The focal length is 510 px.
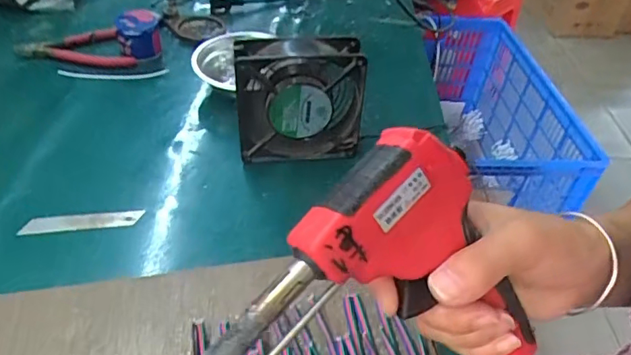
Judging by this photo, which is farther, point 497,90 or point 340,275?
point 497,90

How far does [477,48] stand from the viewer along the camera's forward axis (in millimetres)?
1463

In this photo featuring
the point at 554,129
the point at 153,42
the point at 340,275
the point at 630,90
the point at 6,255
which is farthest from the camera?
the point at 630,90

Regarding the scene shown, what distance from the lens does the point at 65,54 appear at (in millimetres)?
621

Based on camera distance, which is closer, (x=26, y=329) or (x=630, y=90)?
(x=26, y=329)

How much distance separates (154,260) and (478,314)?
0.284 m

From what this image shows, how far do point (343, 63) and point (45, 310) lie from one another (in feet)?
1.009

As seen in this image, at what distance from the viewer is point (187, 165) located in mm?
518

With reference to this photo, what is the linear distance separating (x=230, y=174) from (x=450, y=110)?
122.0cm

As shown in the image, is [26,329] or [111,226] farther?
[111,226]

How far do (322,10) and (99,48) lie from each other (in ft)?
1.053

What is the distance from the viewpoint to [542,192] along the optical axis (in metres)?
1.064

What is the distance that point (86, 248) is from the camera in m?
0.432

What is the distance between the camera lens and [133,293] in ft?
1.225

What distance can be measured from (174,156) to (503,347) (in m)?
0.367

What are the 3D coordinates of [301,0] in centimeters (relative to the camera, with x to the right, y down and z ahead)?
(-2.2, -27.3, 79.4)

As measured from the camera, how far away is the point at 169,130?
56.9cm

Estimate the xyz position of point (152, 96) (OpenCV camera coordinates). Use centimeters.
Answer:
(-19.2, -9.4, 60.2)

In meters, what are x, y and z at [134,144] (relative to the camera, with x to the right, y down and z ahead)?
(-0.207, -0.038, 0.588)

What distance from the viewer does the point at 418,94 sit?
3.196ft

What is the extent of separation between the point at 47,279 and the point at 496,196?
88.5 cm

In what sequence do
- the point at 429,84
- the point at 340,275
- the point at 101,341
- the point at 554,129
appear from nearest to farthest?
the point at 340,275 → the point at 101,341 → the point at 429,84 → the point at 554,129

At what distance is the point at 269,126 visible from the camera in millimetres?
500
